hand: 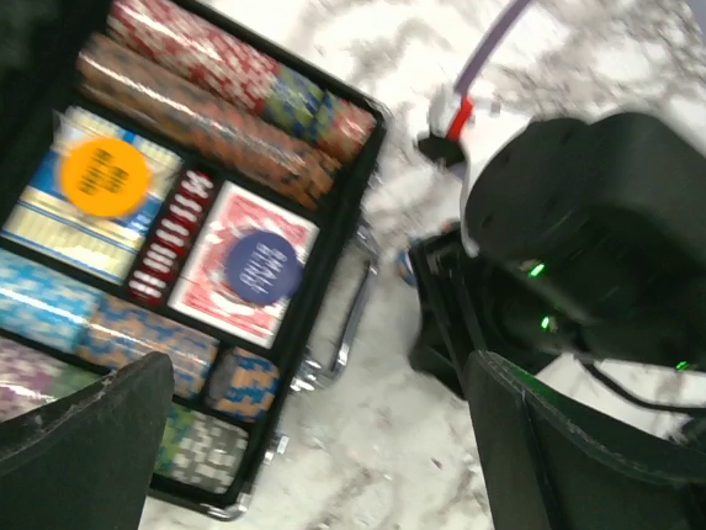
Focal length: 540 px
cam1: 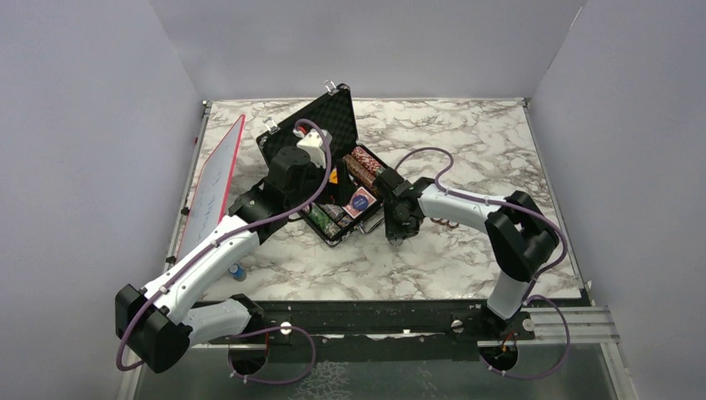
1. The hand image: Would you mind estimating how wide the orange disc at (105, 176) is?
1.9 inches.
